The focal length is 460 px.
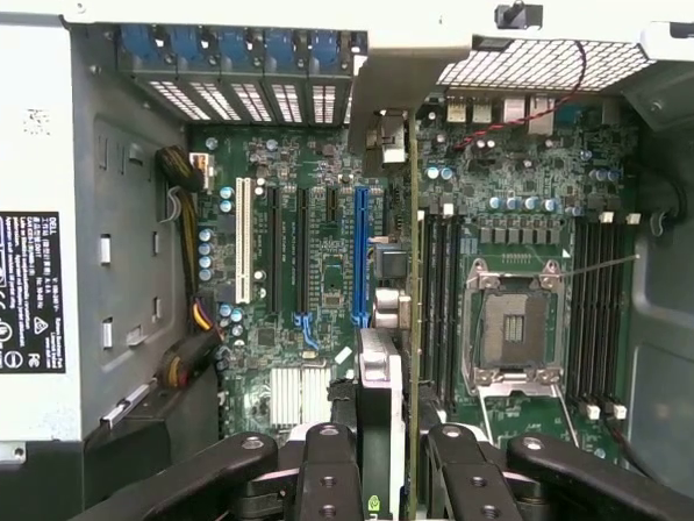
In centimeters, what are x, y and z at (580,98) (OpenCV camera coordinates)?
(15.8, -11.0, 30.5)

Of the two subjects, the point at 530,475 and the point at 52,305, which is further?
the point at 52,305

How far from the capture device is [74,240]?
18.1 cm

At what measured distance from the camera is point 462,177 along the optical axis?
0.331 m

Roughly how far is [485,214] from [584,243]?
7.7 centimetres

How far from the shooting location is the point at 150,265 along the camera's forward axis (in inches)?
10.25

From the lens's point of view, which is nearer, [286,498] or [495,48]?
[286,498]

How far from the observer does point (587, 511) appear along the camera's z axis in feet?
0.292

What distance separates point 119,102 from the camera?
21.6cm

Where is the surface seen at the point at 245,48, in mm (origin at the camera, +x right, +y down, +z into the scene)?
(-45, -95, 204)

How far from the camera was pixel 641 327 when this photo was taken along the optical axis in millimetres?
336

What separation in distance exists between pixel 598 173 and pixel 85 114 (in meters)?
0.324

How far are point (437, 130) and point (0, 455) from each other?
30.2 cm

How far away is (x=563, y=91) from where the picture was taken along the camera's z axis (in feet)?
0.959

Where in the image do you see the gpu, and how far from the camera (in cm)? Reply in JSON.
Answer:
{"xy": [381, 382], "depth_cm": 12.7}

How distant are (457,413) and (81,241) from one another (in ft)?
0.893

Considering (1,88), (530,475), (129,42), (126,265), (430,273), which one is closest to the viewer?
(530,475)

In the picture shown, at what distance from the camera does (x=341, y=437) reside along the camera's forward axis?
0.107 meters

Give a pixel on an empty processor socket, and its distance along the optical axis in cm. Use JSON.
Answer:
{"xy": [513, 323], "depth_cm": 33.9}
